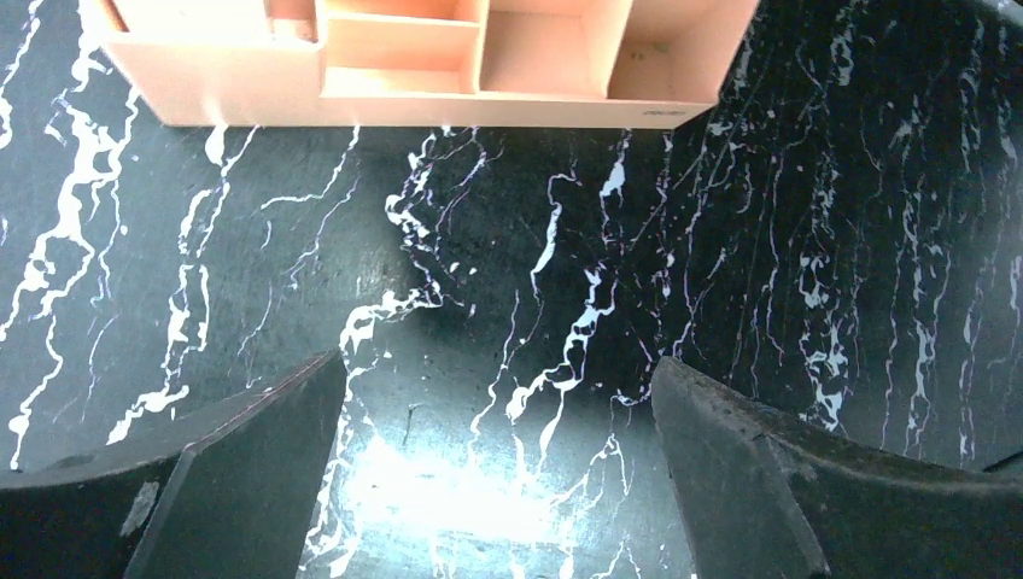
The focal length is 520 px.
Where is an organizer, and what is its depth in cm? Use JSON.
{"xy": [243, 63], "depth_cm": 22.0}
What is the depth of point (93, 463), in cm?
6.8
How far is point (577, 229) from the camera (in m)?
0.344
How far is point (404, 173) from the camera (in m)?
0.310
